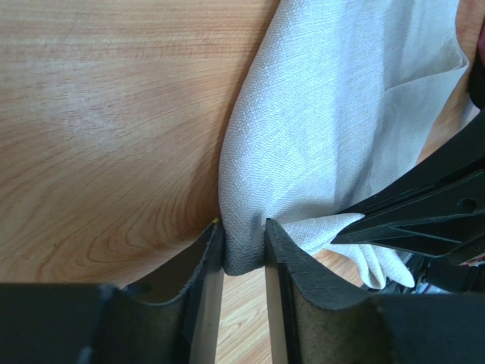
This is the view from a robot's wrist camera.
> Sideways move to line up with the napkin located at (x=343, y=98), please. I need it in cm.
Right: 5.7 centimeters
> How far is the napkin located at (x=343, y=98) beyond where the jaws currently end, along the gripper axis? I need it in cm.
Approximately 8.1 centimeters
